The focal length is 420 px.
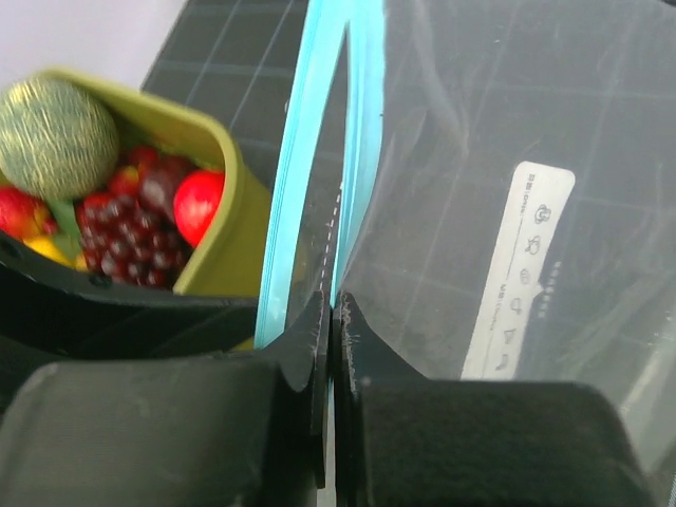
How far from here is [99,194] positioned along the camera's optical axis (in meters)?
0.454

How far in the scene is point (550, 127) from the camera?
0.393 m

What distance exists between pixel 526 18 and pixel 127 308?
0.475 meters

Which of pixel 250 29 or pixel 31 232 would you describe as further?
pixel 250 29

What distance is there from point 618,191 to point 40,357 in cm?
41.1

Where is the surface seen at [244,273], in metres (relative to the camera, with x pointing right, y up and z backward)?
(-0.075, -0.016, -0.325)

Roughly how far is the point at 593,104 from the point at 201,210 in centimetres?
37.9

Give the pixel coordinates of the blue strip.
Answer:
(296,158)

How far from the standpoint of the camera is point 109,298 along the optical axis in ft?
0.508

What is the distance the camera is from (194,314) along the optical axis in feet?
0.578

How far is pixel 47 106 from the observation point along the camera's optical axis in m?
0.386

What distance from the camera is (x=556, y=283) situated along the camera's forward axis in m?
0.358

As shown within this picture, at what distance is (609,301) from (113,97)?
48.8 centimetres

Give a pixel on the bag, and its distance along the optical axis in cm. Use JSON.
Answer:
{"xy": [507, 127], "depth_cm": 41.1}

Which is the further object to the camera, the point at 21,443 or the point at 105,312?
the point at 105,312

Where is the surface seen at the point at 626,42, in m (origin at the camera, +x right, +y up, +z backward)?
(0.268, 0.196, -0.383)

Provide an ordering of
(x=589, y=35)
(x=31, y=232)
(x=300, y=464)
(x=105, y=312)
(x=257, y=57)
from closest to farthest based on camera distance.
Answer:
(x=300, y=464), (x=105, y=312), (x=589, y=35), (x=31, y=232), (x=257, y=57)

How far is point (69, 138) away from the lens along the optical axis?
0.395 m

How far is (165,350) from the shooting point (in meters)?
0.178
